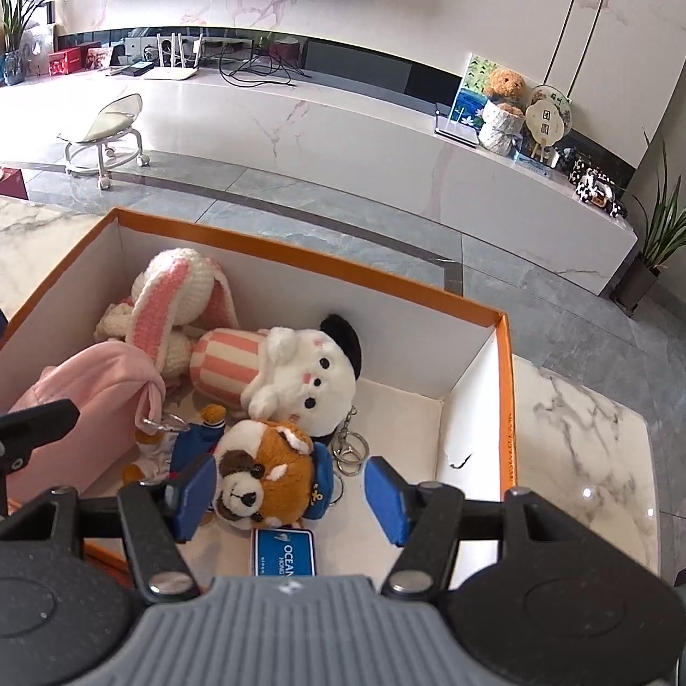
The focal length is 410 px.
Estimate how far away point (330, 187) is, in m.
1.30
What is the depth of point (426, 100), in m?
1.18
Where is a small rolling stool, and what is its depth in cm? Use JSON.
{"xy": [115, 119], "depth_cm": 108.6}
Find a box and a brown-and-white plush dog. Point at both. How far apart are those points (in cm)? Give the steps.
Box: at (70, 60), depth ≈ 121.3 cm
Brown-and-white plush dog: at (264, 459), depth ≈ 22.2 cm
Difference in the image plane ≈ 170.7 cm
Depth difference = 121.3 − 22.2 = 99.1 cm
Straight-line distance = √(difference in the image plane² + depth difference²) = √(170.7² + 99.1²) = 197.4 cm
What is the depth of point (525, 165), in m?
1.07
